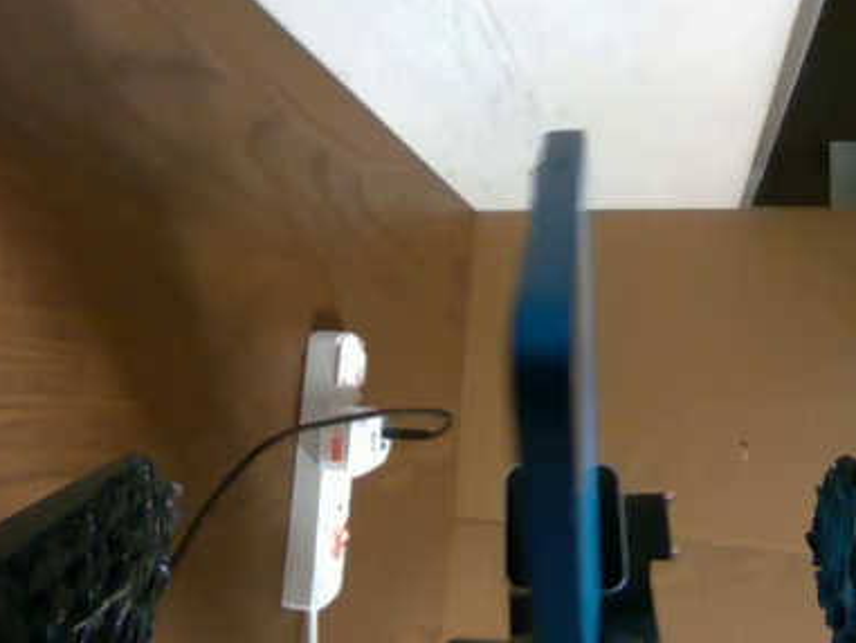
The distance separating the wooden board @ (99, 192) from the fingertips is 0.344 m.
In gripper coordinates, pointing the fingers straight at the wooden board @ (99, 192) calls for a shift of 0.203 m left and 0.068 m down.
